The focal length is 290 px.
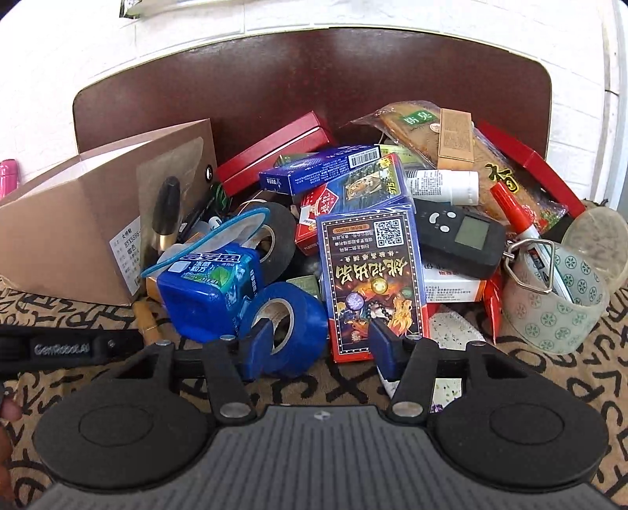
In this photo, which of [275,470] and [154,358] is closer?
[275,470]

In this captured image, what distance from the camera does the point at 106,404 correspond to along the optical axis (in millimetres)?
47

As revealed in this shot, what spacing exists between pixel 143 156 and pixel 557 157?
656 millimetres

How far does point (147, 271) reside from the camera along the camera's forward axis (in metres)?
0.177

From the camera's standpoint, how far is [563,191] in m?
0.209

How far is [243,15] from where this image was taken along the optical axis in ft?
1.082

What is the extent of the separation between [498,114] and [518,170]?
200 mm

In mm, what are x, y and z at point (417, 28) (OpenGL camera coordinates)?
(145, 342, -332)

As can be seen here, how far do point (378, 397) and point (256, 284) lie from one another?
4.29 inches

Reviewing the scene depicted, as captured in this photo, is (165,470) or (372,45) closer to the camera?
(165,470)

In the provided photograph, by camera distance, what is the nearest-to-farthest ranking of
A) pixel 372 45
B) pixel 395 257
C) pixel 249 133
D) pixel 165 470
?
pixel 165 470 → pixel 395 257 → pixel 372 45 → pixel 249 133

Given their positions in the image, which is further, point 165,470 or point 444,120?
point 444,120

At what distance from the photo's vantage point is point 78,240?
0.182m

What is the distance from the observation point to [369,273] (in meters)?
0.173

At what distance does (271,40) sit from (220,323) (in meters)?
0.383

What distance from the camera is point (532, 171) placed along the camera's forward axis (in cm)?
20.8

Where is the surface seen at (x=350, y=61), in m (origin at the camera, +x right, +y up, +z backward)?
(0.040, 0.268, -0.346)

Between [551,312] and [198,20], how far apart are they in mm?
573

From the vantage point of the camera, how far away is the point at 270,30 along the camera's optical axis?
0.344m

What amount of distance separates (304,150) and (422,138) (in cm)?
12.8

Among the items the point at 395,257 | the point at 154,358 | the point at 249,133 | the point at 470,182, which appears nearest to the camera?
the point at 154,358

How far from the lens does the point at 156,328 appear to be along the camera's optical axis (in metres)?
0.192

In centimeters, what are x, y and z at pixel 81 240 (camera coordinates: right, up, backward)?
(-19.9, 1.1, -18.3)
